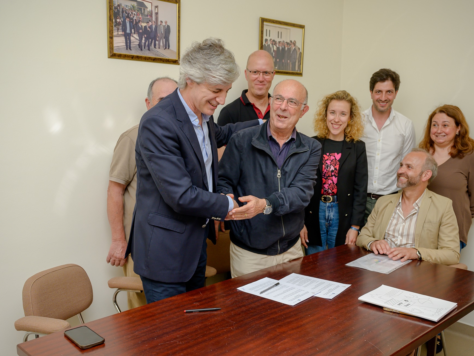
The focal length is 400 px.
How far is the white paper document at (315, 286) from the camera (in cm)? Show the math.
Edges: (280, 279), (341, 292)
Real size across the view ≈ 31.2 cm
Size in the image = √((341 − 280)² + (292 − 279)²) = 62 px
Distance = focal length × real size / size in the image = 400 × 31.2 / 62 = 201.3 cm
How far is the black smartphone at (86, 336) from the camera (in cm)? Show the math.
Edges: (64, 332), (104, 340)
Real size across the view ≈ 14.8 cm
Size in the image = √((104 − 64)² + (340 − 332)²) = 41 px
Distance = focal length × real size / size in the image = 400 × 14.8 / 41 = 144.4 cm
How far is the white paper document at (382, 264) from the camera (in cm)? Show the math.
Edges: (345, 264), (411, 260)
Real size across the view ≈ 39.2 cm
Size in the image = √((411 − 345)² + (264 − 260)²) = 66 px
Distance = focal length × real size / size in the image = 400 × 39.2 / 66 = 237.6 cm
